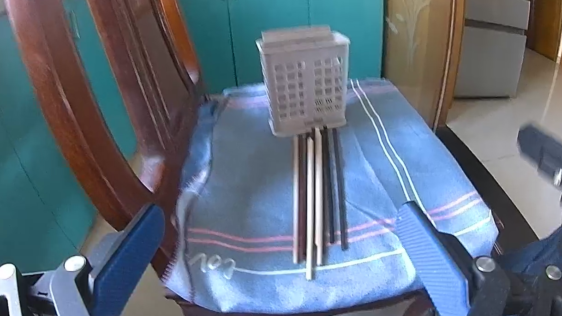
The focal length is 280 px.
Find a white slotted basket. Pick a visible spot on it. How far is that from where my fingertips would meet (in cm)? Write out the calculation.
Where the fingertips would meet: at (278, 199), depth ~ 13.1 cm
White slotted basket: at (305, 62), depth ~ 42.7 cm
Ahead = object depth - fingertip depth = 42.7 - 13.1 = 29.6 cm
Right of the fingertips ~ 4.1 cm
Down from the fingertips ~ -13.2 cm
Distance = sqrt(ahead**2 + right**2 + down**2) = sqrt(29.6**2 + 4.1**2 + (-13.2)**2) = 32.7 cm
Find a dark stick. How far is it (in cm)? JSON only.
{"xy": [336, 134], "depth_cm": 47.2}
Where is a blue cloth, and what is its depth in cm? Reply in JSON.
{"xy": [233, 220], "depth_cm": 31.7}
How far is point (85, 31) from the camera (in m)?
0.777
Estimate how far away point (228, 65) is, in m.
1.519
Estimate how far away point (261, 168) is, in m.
0.410
